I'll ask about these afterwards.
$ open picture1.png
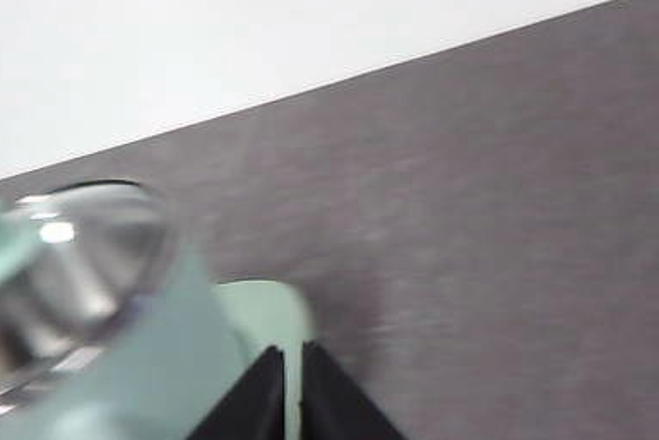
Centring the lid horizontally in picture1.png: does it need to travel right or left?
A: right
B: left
A
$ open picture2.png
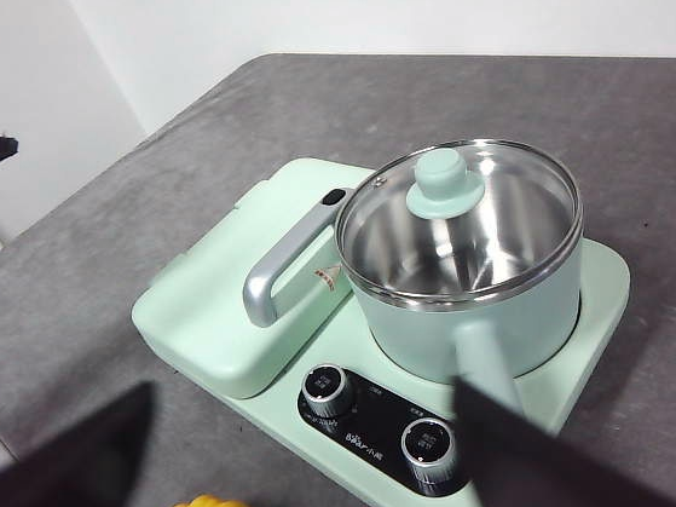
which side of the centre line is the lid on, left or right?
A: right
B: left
A
